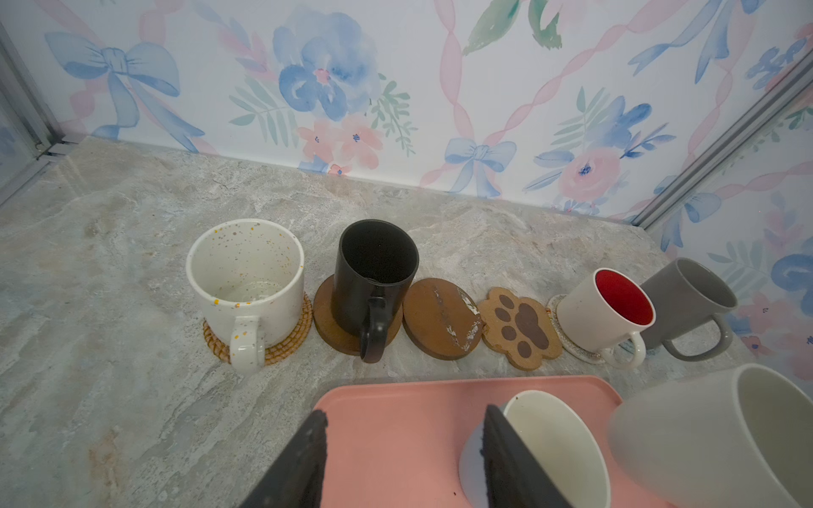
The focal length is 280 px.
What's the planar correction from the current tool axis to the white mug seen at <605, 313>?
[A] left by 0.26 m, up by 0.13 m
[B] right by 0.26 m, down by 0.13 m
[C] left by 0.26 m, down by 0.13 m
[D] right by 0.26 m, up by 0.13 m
B
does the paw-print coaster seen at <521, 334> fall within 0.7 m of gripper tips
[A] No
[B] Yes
B
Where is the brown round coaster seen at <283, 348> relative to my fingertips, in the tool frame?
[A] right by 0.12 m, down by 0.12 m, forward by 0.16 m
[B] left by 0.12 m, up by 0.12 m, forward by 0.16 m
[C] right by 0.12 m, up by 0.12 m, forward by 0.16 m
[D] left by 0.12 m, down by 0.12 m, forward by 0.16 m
D
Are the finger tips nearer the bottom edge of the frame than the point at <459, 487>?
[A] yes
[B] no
B
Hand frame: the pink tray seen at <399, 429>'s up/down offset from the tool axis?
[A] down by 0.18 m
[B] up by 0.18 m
A
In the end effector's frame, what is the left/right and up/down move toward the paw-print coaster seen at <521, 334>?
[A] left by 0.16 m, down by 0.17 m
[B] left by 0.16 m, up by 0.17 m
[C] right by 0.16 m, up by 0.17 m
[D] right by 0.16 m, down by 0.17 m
D
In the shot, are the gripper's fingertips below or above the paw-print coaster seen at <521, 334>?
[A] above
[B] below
B
